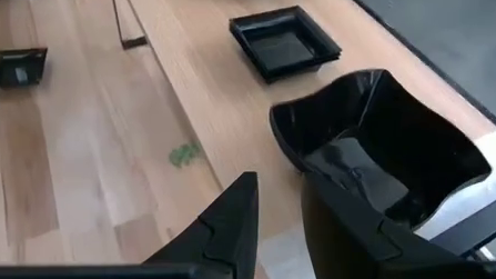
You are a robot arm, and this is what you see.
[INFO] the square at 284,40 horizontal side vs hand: right
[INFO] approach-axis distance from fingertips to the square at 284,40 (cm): 18
